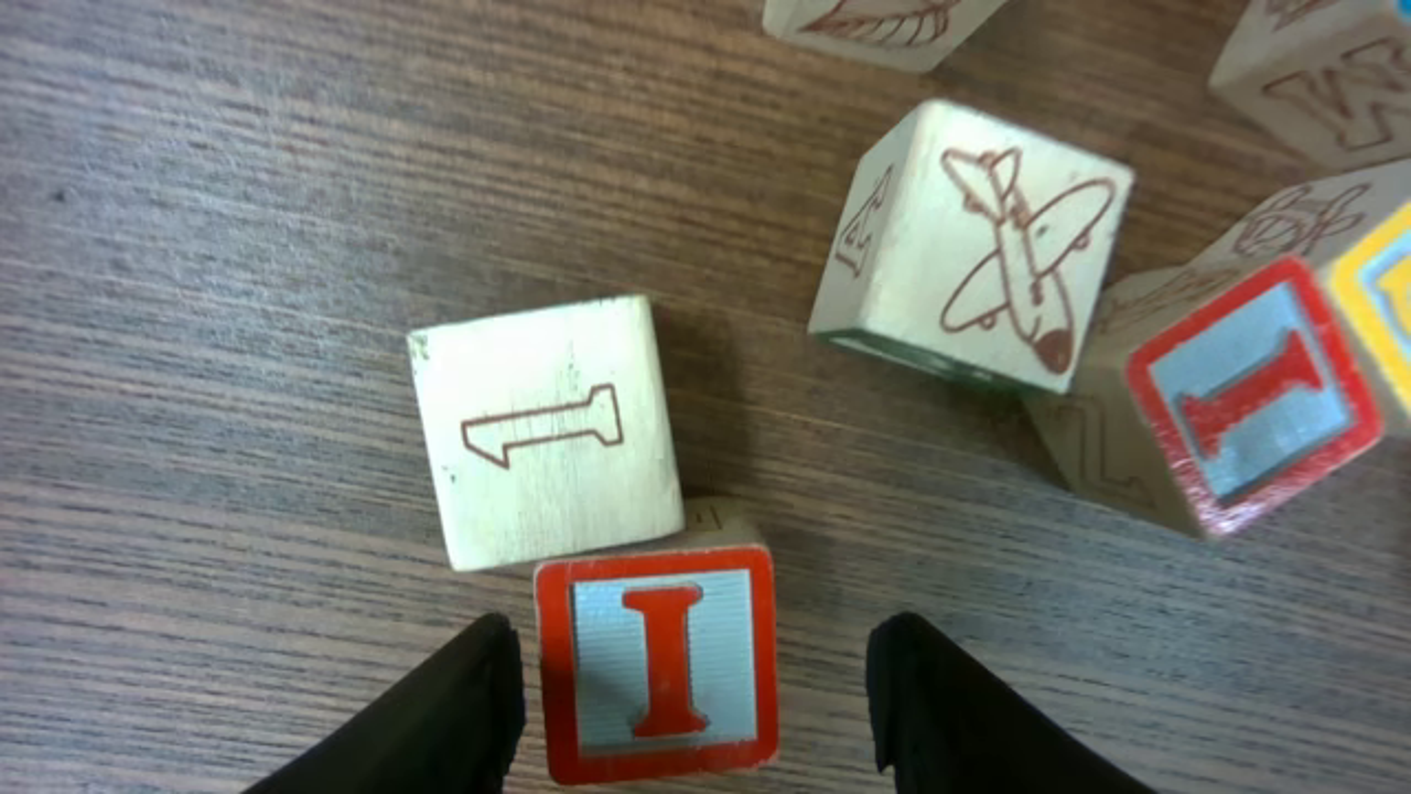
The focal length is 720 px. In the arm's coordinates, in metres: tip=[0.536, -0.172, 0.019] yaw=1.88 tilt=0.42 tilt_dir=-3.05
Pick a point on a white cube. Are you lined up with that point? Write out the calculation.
White cube: at (1310, 73)
Where the gripper would land: (701, 652)
Gap right in the picture ≈ 0.094 m
Gap up in the picture ≈ 0.084 m
Picture right, in the arm's axes = (cos(yaw), sin(yaw)) = (cos(1.88), sin(1.88)) = (-0.304, 0.953)
Picture up, in the arm's axes = (-sin(yaw), cos(yaw)) = (-0.953, -0.304)
Move = gap right · picture right + gap up · picture up = 0.094 · (-0.304, 0.953) + 0.084 · (-0.953, -0.304) = (-0.109, 0.064) m
New position = tip + move = (0.536, -0.172) + (-0.109, 0.064) = (0.427, -0.108) m
Length of the move = √((-0.109)² + 0.064²) = 0.126 m
Lined up (within 0.02 m)? 0.126 ≥ 0.02, so no
